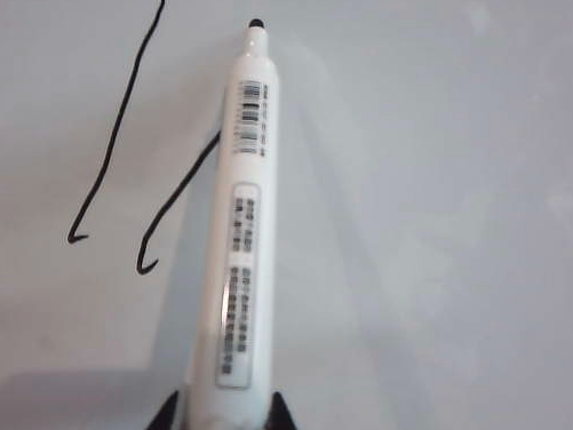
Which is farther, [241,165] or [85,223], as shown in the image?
[85,223]

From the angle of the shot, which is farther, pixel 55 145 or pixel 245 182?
pixel 55 145

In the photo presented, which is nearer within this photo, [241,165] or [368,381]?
[241,165]

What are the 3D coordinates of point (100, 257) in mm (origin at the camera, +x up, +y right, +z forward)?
(-18, -77, 213)

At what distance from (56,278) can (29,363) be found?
0.049m

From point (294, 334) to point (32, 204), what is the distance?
11.9cm

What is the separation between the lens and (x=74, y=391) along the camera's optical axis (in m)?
0.238

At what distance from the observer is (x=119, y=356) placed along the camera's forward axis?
0.227 meters

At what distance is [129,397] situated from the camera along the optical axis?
232 millimetres

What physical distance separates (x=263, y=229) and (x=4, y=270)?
0.545ft

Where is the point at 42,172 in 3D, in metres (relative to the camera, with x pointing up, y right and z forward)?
(0.017, -0.097, 0.206)

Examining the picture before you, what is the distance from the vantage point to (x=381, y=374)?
19.9 cm

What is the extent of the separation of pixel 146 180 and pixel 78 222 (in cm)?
3.8

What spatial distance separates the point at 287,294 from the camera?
197 millimetres

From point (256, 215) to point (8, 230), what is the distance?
15.4cm

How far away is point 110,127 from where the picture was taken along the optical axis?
0.636 ft

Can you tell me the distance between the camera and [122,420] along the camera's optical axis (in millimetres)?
238

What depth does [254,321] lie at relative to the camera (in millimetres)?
103

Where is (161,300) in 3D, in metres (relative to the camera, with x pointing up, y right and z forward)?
(-0.035, -0.051, 0.214)

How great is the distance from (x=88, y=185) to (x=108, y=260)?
0.104ft

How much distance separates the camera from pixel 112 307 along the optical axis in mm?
220
